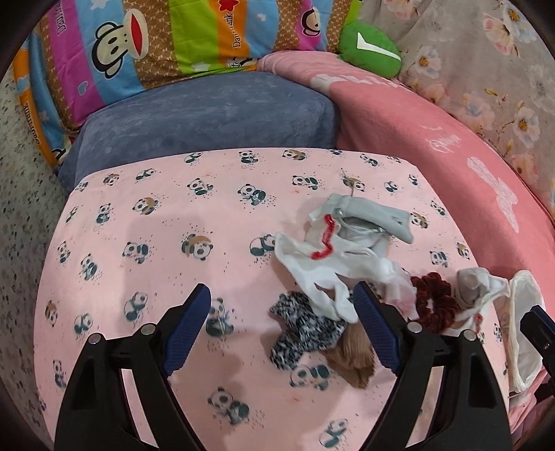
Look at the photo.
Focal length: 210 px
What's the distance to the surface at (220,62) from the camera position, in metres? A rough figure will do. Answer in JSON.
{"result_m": 0.58}
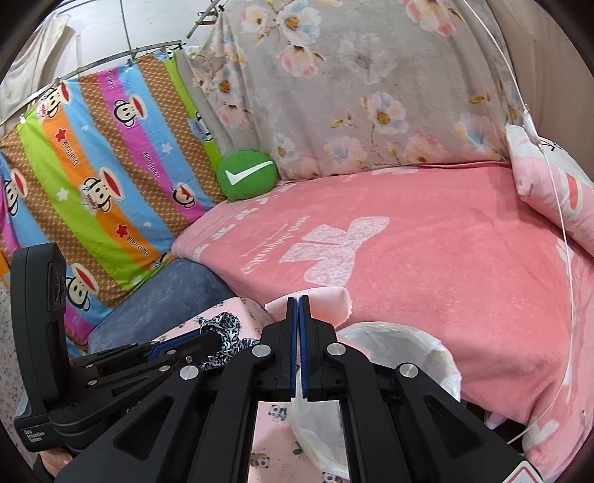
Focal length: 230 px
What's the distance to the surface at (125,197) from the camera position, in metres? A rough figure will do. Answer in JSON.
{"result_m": 0.83}
